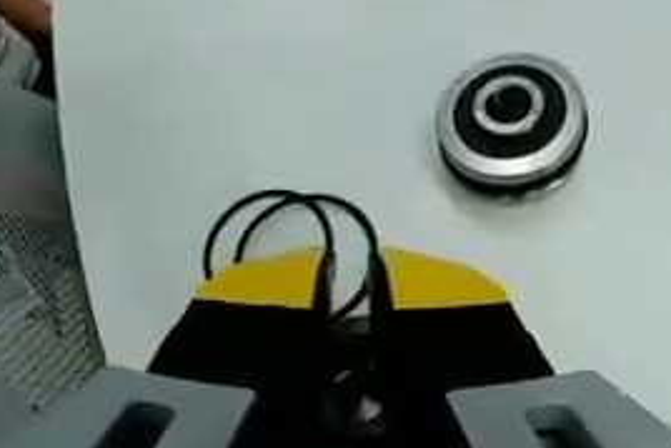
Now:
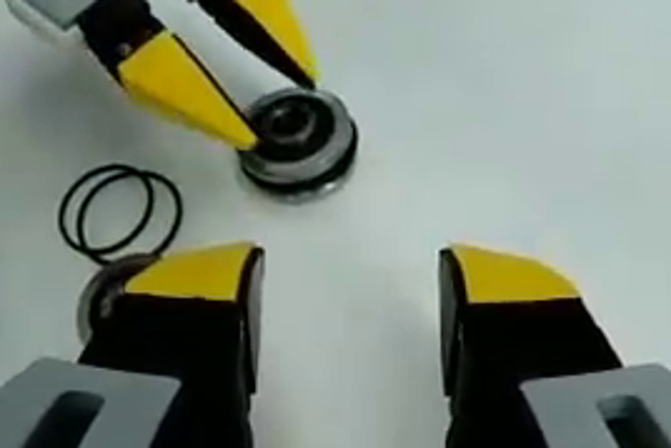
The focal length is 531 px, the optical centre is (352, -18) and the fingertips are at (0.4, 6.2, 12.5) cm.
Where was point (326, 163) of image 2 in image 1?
[555, 152]
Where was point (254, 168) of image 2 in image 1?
[467, 169]
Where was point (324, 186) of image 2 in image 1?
[551, 184]
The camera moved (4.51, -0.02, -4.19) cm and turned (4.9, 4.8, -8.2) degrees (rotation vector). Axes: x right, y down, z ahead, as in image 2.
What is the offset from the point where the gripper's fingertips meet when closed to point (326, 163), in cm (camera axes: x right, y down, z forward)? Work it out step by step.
In image 1: (555, 152)
Lens distortion: too large to triangulate
Depth ≈ 16.8 cm
Right of the camera ≈ -0.9 cm
Down from the camera ≈ 6.0 cm
From the fingertips = (right, down, depth) − fingertips = (-0.9, 6.0, 16.8) − (0.4, 6.2, 12.5) = (-1.3, -0.2, 4.3) cm
If I closed now, would that point be between the fingertips? no
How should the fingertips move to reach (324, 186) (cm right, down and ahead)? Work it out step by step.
In image 1: (551, 184)
Lens distortion: too large to triangulate
Depth ≈ 17.2 cm
Right of the camera ≈ -1.0 cm
Down from the camera ≈ 7.0 cm
From the fingertips = (right, down, depth) − fingertips = (-1.0, 7.0, 17.2) − (0.4, 6.2, 12.5) = (-1.4, 0.8, 4.7) cm
If I closed now, would that point be between the fingertips? no
